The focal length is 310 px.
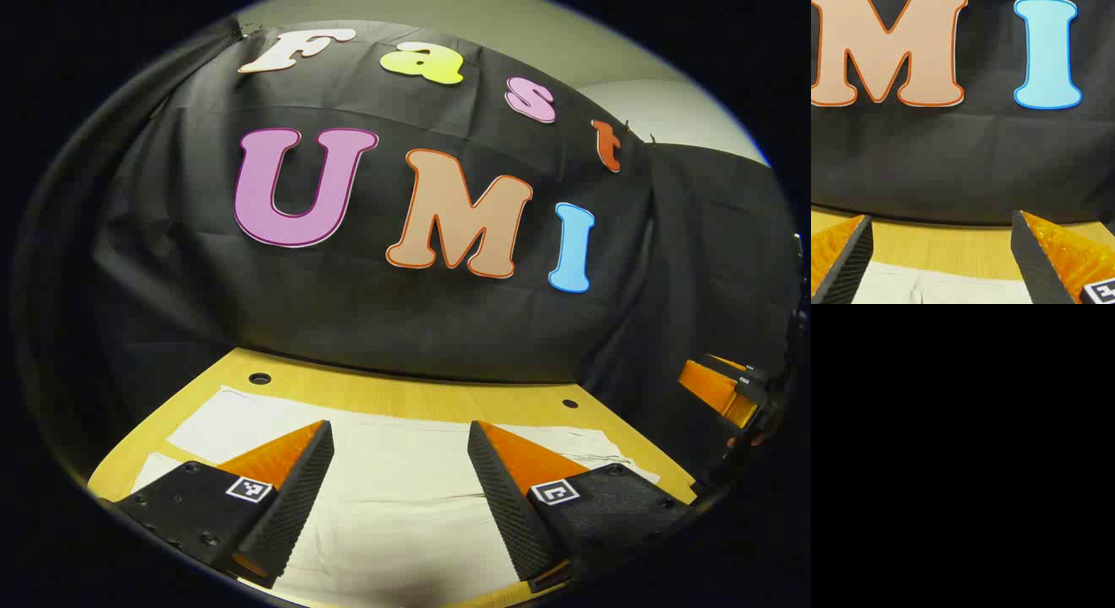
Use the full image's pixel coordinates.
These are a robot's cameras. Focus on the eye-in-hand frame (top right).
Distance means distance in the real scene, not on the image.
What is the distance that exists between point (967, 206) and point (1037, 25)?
0.470m

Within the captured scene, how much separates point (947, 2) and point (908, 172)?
403 millimetres

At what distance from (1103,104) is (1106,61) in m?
0.113

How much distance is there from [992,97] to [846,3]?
36.3 centimetres

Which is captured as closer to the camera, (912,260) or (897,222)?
(912,260)

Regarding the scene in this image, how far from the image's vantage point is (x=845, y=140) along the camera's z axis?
56.9cm

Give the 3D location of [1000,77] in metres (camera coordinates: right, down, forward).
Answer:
(0.076, -0.167, 0.575)

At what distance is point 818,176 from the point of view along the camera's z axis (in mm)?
598

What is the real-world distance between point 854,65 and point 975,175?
0.357m

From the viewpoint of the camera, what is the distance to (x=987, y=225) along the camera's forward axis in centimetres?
68.5

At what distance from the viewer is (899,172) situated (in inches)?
24.05

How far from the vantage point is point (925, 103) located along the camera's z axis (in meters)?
0.567

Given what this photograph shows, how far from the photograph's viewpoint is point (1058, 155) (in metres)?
0.634

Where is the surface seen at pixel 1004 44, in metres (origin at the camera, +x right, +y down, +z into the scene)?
(0.088, -0.242, 0.560)

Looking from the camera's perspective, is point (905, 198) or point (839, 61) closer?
point (839, 61)

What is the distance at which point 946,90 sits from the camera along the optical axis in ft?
1.855

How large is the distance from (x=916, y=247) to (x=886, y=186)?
0.532 ft

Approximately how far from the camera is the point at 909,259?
529 millimetres

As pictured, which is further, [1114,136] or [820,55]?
[1114,136]

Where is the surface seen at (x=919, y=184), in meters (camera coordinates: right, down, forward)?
(-0.091, 0.081, 0.625)

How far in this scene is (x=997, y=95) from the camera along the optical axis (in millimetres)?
584
